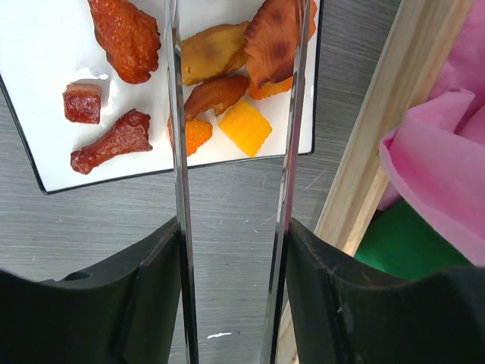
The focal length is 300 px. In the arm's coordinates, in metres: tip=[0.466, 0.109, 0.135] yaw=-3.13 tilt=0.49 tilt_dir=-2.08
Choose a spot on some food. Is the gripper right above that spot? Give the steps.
Food: pixel (126, 33)
Spot straight below the gripper: (203, 153)
Gap right in the picture ~ -0.044 m
Gap up in the picture ~ 0.086 m
Picture right, in the arm's axes = (cos(yaw), sin(yaw)) = (cos(-3.13), sin(-3.13)) = (-1.000, -0.012)
Picture up, in the arm's axes = (-sin(yaw), cos(yaw)) = (0.012, -1.000)
Move = gap right * picture right + gap up * picture up = -0.044 * (-1.000, -0.012) + 0.086 * (0.012, -1.000) = (0.045, -0.085) m
New position = tip + move = (0.466, 0.109) + (0.045, -0.085) = (0.511, 0.024) m
Length of the move = sqrt(0.045**2 + (-0.085)**2) = 0.096 m
Lined up (within 0.02 m)? 0.096 >= 0.02, so no
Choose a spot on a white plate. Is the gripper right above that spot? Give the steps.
White plate: pixel (51, 51)
Spot straight below the gripper: (203, 153)
Gap right in the picture ~ -0.091 m
Gap up in the picture ~ 0.076 m
Picture right, in the arm's axes = (cos(yaw), sin(yaw)) = (cos(-3.13), sin(-3.13)) = (-1.000, -0.012)
Picture up, in the arm's axes = (-sin(yaw), cos(yaw)) = (0.012, -1.000)
Move = gap right * picture right + gap up * picture up = -0.091 * (-1.000, -0.012) + 0.076 * (0.012, -1.000) = (0.092, -0.075) m
New position = tip + move = (0.466, 0.109) + (0.092, -0.075) = (0.558, 0.034) m
Length of the move = sqrt(0.092**2 + (-0.075)**2) = 0.119 m
Lined up (within 0.02 m)? 0.119 >= 0.02, so no
